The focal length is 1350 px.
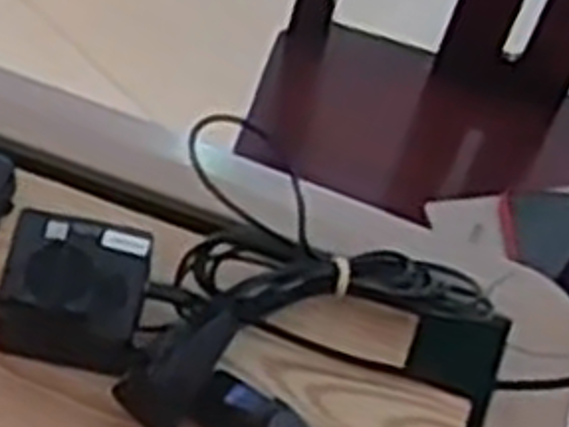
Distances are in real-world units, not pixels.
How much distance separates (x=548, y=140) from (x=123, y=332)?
0.728m

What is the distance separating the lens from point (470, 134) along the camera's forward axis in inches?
52.72

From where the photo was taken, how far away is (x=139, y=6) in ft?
7.015

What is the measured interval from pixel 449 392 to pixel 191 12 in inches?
58.64

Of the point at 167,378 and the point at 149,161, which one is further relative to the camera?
the point at 149,161

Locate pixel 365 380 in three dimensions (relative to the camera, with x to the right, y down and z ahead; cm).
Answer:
(4.5, 9.3, 75.9)

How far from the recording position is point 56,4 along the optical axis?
1.988 metres

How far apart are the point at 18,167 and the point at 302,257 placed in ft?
0.598

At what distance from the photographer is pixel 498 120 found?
4.372 feet

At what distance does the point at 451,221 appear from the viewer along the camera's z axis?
1263 millimetres

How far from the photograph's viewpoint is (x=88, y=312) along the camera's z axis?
2.304ft

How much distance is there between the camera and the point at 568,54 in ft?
4.295

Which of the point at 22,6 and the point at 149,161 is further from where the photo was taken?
the point at 22,6

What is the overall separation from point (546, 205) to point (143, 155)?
0.560 metres

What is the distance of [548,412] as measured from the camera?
0.804 meters

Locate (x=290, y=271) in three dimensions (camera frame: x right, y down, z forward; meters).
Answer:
(0.003, 0.033, 0.767)

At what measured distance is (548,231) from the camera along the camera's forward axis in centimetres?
128.6

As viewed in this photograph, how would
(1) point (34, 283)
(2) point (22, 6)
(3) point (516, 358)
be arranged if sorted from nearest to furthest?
1. (1) point (34, 283)
2. (3) point (516, 358)
3. (2) point (22, 6)

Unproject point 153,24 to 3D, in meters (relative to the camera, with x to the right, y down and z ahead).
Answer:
(-0.207, -0.298, 2.144)

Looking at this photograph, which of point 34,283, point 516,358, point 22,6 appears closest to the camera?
point 34,283

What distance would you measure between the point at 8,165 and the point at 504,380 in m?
0.316

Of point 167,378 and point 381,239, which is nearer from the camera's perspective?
point 167,378
